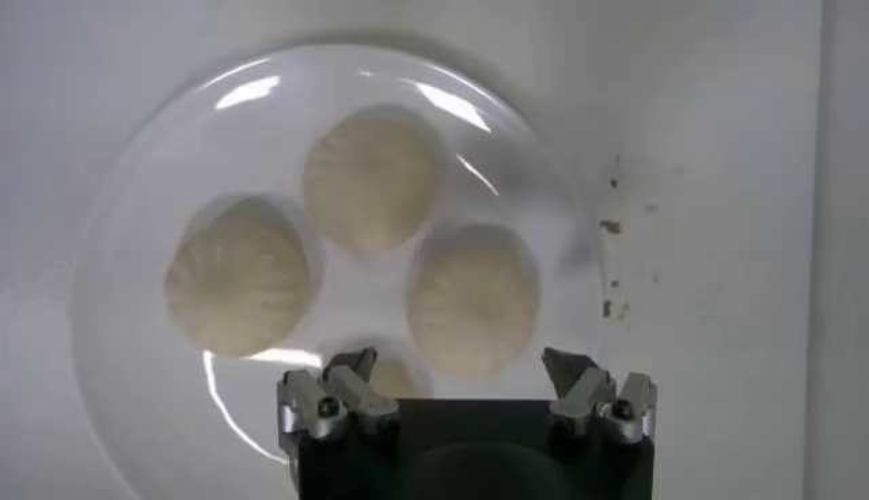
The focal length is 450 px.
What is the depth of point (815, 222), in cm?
32.6
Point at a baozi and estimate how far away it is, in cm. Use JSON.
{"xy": [370, 177], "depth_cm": 28.3}
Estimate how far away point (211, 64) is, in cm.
28.1
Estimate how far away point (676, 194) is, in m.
0.317
